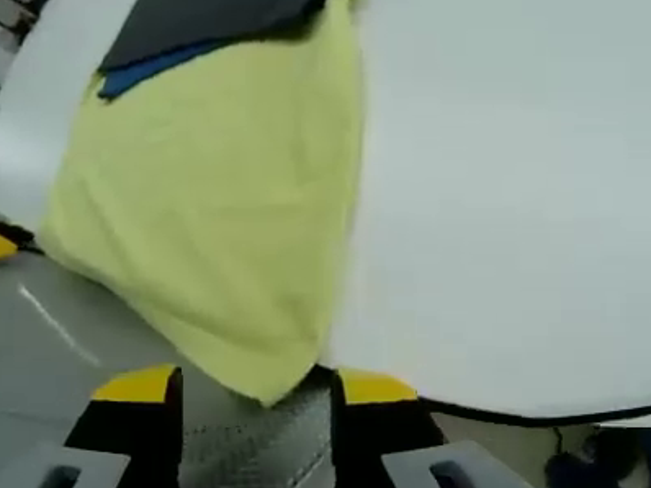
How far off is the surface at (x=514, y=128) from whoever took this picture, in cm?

13.2 cm

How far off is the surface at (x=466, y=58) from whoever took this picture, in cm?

14.6 cm

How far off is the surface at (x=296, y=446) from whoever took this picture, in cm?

12.9 cm

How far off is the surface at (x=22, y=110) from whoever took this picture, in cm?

54.8 cm

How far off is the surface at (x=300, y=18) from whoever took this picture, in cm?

18.8 cm

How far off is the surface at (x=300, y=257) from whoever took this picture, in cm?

16.2 cm

